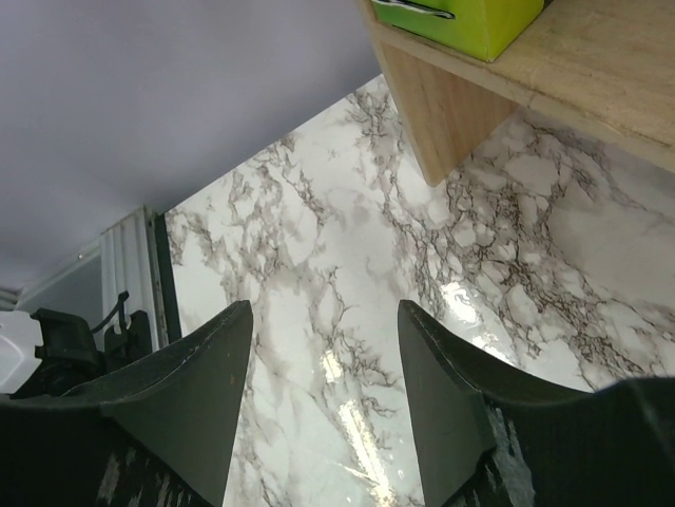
(1) Which is closest to the camera between the surface at [69, 189] and the surface at [604, 107]?
Solution: The closer one is the surface at [604, 107].
(2) Checking: how far is the surface at [82, 380] from my camera right now in cm? A rough figure will do.
Solution: Approximately 43 cm.
(3) What's the distance to the surface at [110, 340] from the camera position in cm? A rough figure will do.
Solution: Roughly 56 cm.
(4) Distance of the surface at [268, 376] from the lens in cm? A rough figure will do.
Solution: Its depth is about 45 cm.
(5) Tell me how far into the scene the surface at [464, 232] sits, measured from the camera. Use cm. A rough figure will do.
Solution: Around 43 cm.
(6) Please report the distance between the lens and the surface at [330, 88]. Use cm. A rough figure will do.
Solution: I'd estimate 62 cm.
